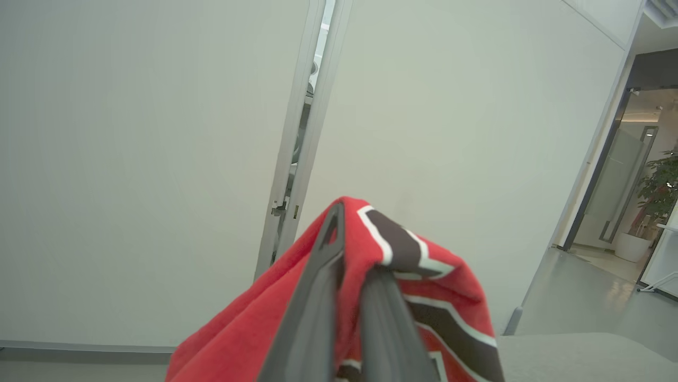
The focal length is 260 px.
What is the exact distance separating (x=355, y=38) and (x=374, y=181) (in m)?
0.324

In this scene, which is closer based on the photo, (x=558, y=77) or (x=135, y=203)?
(x=135, y=203)

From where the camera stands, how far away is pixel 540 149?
0.775 meters

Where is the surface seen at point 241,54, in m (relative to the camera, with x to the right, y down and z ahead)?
(-0.193, -0.270, 0.508)

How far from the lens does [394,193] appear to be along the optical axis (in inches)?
26.74

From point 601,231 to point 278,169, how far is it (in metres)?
4.217

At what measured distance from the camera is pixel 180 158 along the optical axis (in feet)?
1.732

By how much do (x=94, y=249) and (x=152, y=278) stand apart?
0.130 metres

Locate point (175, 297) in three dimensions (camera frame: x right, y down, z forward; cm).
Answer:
(-38.5, 25.1, 59.7)

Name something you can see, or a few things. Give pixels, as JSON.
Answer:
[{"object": "jersey", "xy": [424, 296]}]

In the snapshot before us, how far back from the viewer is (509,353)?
45.4 cm

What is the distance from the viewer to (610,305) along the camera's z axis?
5.926ft

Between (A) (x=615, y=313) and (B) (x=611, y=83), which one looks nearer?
(B) (x=611, y=83)

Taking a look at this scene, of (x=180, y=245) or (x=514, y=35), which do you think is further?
(x=514, y=35)

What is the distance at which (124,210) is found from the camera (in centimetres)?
52.2

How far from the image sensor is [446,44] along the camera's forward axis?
2.000 ft

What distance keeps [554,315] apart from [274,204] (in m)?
1.810

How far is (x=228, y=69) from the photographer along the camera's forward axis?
51.0 centimetres
